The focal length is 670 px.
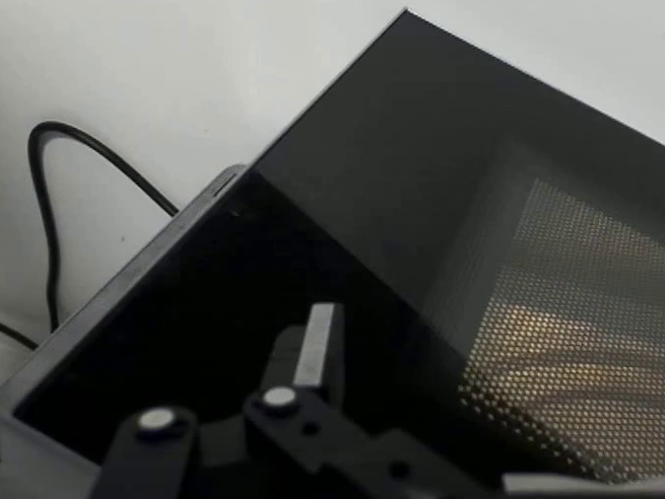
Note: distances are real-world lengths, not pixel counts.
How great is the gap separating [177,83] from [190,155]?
5.0 cm

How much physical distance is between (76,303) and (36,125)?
18.5 centimetres

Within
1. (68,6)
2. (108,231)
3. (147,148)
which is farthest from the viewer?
(108,231)

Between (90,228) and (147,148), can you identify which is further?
(90,228)

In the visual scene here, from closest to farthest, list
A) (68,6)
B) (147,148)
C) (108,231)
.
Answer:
(68,6), (147,148), (108,231)

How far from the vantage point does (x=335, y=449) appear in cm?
10.1

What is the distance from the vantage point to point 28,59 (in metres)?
0.45

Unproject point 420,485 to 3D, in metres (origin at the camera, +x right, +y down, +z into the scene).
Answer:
(0.011, 0.030, 0.086)

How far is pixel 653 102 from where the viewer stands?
0.984ft

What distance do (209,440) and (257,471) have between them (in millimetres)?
10

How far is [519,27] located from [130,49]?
0.23 meters

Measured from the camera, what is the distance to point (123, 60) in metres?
0.42

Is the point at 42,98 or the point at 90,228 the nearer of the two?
the point at 42,98

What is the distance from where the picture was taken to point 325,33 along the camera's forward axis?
35.0cm

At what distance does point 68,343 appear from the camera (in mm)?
293

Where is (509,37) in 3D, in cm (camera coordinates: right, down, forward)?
(8.4, -10.0, 31.1)

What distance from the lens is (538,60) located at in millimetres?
312

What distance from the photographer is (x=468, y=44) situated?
0.30m

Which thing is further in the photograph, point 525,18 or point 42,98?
point 42,98

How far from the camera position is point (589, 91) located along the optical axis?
31.0cm

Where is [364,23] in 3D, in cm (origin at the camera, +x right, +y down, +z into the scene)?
(1.6, -11.4, 33.8)

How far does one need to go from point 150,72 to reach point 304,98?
0.10 m
